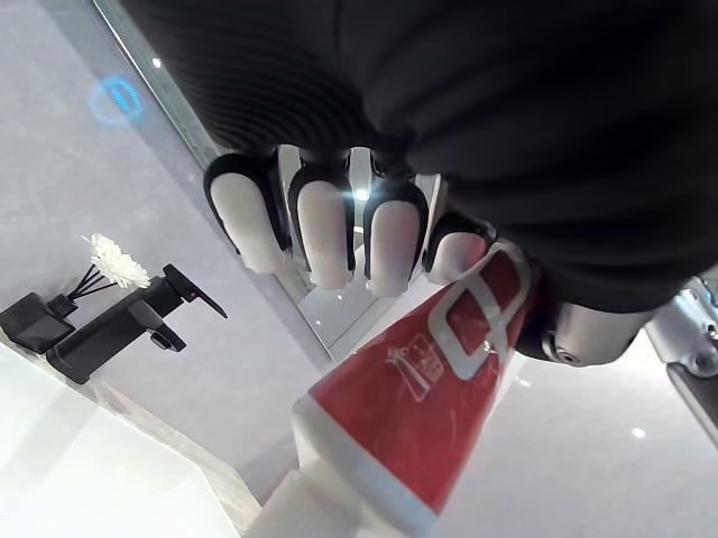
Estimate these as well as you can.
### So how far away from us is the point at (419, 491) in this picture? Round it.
6 centimeters

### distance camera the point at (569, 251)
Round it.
6 centimeters

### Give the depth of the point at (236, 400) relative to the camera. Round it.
62 centimeters

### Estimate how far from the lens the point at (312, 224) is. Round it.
10 centimeters

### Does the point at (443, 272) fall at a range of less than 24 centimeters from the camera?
Yes

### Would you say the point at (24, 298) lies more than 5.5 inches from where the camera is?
Yes

